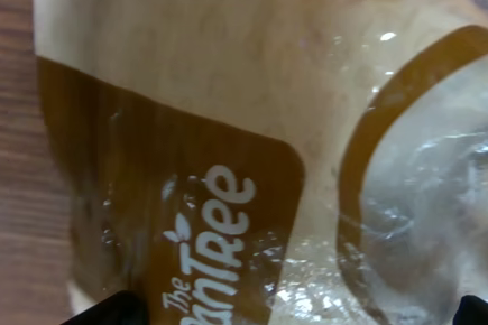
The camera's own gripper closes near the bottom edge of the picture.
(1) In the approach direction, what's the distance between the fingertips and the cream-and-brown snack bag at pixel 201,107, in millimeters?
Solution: Roughly 7 millimeters ahead of the tips.
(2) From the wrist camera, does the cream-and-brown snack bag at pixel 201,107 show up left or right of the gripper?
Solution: The answer is left.
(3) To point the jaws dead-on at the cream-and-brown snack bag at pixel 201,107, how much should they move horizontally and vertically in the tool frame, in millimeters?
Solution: Move 20 millimeters to the left and 53 millimeters up.
